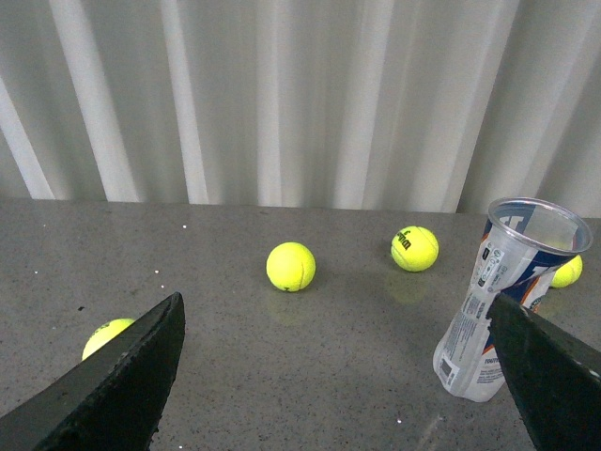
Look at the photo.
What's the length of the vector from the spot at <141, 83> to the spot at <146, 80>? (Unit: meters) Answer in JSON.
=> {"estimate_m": 0.010}
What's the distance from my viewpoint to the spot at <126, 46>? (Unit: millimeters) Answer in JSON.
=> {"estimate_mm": 591}
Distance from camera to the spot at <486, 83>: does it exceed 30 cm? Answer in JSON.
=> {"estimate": true}
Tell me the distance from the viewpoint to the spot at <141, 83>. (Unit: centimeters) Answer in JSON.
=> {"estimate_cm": 62.7}
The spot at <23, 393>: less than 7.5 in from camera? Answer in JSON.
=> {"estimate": false}
